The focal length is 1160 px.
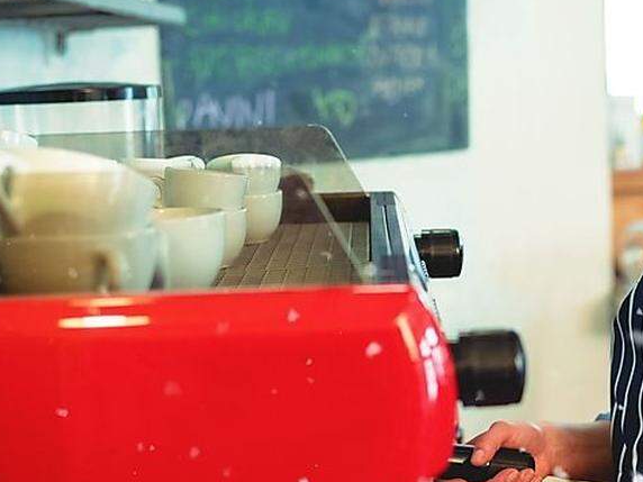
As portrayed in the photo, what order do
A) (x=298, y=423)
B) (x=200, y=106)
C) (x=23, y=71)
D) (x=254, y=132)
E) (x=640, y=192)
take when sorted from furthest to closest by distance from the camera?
(x=640, y=192) > (x=200, y=106) > (x=23, y=71) > (x=254, y=132) > (x=298, y=423)

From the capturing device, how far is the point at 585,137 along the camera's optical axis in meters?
3.04

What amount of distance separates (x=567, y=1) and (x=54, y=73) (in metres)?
1.48

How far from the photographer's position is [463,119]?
3031 mm

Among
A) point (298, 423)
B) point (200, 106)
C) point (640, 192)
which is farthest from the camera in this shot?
point (640, 192)

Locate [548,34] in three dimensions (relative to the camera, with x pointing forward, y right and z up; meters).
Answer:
(2.98, 0.59, 0.54)

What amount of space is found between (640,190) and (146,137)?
100 inches

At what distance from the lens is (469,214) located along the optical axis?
3053 mm

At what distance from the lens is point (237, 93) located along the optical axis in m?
2.80

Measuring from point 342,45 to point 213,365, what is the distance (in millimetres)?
2314

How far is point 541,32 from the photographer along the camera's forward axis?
2.98 metres

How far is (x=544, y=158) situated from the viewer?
120 inches

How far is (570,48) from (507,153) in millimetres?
316

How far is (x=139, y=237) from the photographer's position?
0.70 metres

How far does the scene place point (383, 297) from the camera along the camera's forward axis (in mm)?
668

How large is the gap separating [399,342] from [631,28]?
4537 millimetres

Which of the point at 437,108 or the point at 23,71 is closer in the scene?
the point at 23,71

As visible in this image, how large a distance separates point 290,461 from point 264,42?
2.22m

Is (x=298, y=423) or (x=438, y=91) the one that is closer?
(x=298, y=423)

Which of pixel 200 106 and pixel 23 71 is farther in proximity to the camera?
pixel 200 106

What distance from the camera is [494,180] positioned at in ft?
10.0

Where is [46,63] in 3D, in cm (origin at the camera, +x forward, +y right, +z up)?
(198, -46, 30)

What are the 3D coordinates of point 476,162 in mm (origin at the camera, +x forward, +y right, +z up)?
(3048, 408, 208)
